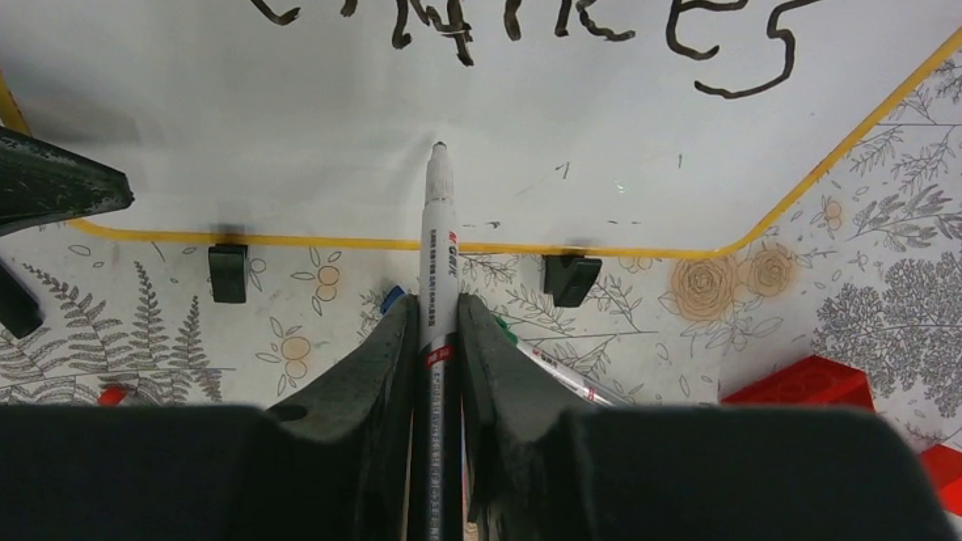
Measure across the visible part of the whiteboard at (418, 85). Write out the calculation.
Real size ≈ 28.8 cm
Endpoints: (7, 85), (901, 85)
Apparent size = 901 - 7 = 894 px
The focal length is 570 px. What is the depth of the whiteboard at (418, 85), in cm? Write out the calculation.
Distance = focal length * real size / apparent size = 570 * 28.8 / 894 = 18.4 cm
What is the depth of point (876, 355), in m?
0.330
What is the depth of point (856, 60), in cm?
18.3
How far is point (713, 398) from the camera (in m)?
0.310
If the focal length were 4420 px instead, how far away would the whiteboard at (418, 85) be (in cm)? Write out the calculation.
Distance = focal length * real size / apparent size = 4420 * 28.8 / 894 = 142.4 cm
